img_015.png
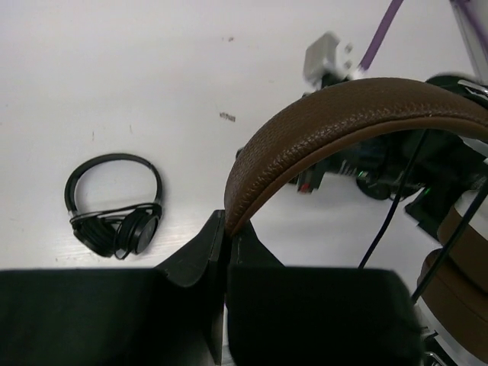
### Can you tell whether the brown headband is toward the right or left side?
right

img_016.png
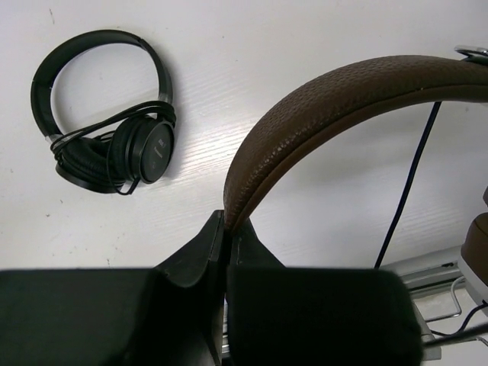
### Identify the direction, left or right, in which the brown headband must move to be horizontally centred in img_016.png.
left

